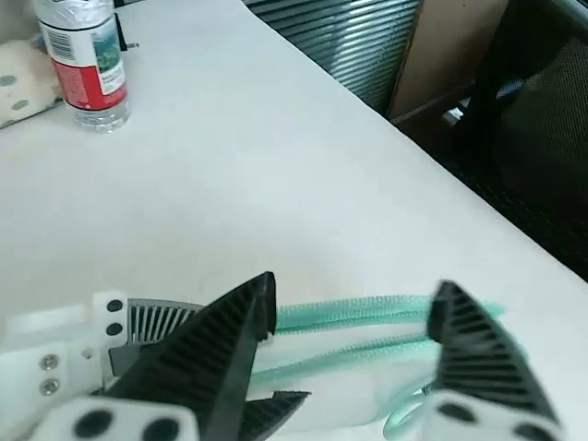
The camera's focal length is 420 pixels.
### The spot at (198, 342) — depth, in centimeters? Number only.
10.0

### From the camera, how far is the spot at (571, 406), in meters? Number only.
0.349

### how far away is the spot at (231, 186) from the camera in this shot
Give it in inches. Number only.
16.6

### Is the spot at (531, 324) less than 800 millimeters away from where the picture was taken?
Yep

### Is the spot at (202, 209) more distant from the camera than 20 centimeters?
Yep

